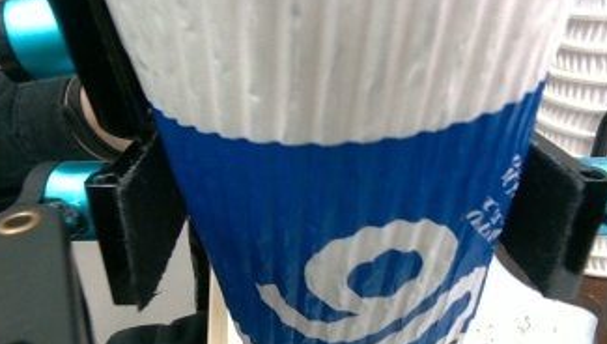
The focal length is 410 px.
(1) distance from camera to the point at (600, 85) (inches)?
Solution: 7.4 in
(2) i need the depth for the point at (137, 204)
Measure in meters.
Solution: 0.072 m
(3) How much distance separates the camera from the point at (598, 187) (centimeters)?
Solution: 7.0 cm
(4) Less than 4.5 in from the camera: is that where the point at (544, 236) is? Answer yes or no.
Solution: yes
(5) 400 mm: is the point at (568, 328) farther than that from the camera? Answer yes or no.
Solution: no
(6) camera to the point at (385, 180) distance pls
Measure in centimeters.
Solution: 6.2 cm
